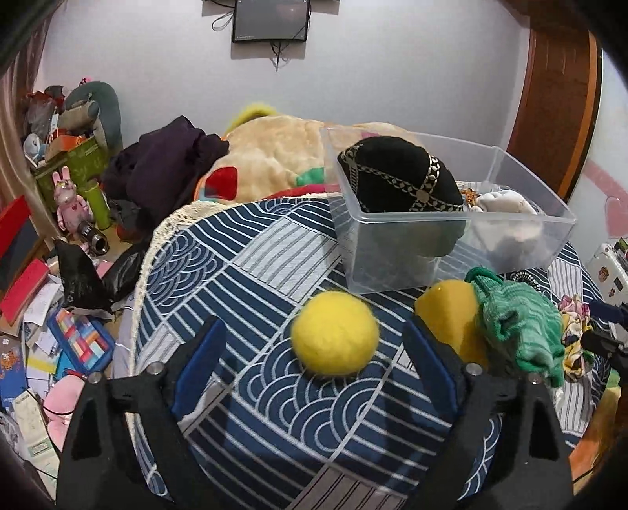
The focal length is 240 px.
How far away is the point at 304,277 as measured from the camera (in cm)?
18.3

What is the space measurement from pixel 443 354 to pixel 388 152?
10.6 centimetres

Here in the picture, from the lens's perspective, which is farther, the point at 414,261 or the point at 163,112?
the point at 163,112

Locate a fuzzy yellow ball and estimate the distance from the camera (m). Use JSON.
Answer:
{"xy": [334, 332], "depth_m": 0.113}

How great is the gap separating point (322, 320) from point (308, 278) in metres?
0.066

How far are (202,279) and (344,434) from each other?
154mm

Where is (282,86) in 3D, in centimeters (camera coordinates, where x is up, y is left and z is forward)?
(96.7, 18.4, 114.4)

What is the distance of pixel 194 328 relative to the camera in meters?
0.151

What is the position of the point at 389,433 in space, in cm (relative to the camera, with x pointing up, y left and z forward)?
(-10.2, -4.3, 10.5)

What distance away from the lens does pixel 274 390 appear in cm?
12.4

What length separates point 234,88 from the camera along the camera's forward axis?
1.086 meters

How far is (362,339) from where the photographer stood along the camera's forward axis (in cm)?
11.5

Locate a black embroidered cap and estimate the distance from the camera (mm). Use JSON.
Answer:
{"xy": [397, 176], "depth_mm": 124}

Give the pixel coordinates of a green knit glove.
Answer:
(518,329)

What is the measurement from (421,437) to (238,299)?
0.513 feet

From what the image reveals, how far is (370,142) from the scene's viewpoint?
128 millimetres

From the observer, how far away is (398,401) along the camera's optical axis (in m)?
0.118

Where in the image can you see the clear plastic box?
(397, 251)

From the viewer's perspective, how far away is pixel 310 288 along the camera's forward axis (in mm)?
175

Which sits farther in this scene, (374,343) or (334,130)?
(334,130)

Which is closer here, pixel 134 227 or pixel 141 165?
pixel 141 165

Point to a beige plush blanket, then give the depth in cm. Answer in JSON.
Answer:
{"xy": [275, 157], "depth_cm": 58.2}
